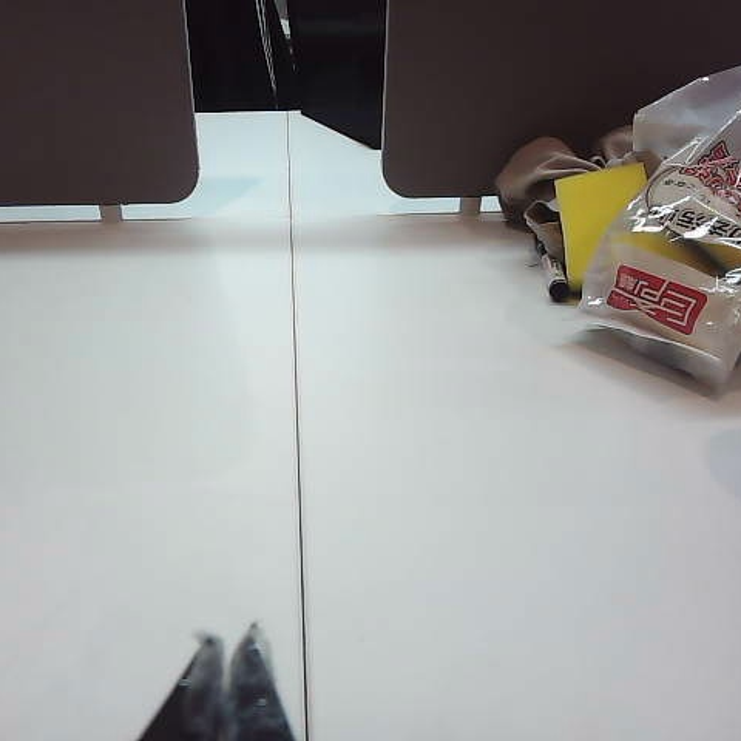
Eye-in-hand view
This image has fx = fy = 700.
In this image, the bagged clutter at (686, 270) sits on the gripper's right.
Only counting the approach direction, the bagged clutter at (686, 270) is forward of the fingertip plane by 35.2 cm.
